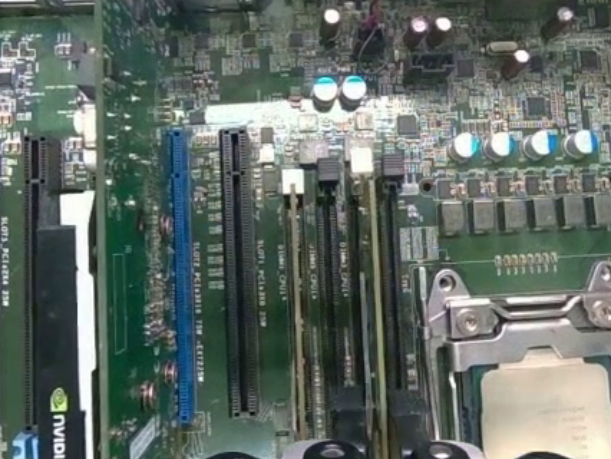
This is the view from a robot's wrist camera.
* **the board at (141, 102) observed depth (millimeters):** 145
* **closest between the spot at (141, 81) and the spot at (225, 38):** spot at (141, 81)
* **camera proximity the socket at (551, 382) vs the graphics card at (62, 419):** graphics card
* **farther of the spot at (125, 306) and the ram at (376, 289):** ram at (376, 289)
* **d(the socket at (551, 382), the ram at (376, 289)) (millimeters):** 65
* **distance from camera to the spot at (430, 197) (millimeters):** 189
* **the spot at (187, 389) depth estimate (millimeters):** 180
